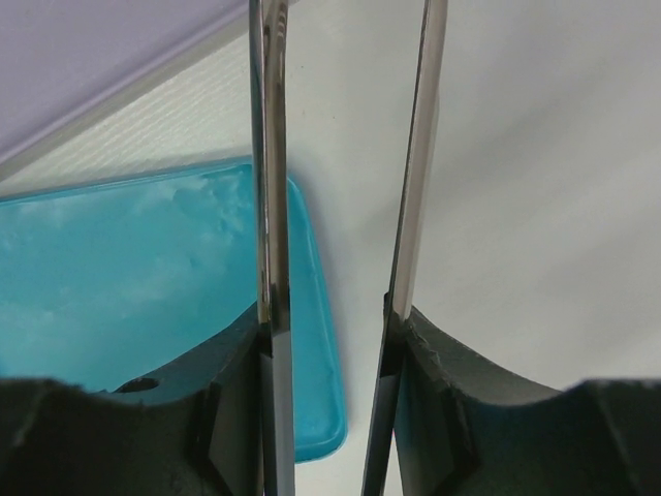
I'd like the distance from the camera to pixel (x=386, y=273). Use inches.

9.0 in

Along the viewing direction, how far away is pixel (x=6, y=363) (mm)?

231 mm

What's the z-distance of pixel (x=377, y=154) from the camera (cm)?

20.1 cm

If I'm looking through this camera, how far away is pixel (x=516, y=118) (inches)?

7.8 in

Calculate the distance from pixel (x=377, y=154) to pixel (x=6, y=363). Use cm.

21.7 cm

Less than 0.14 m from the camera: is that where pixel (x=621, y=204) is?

no

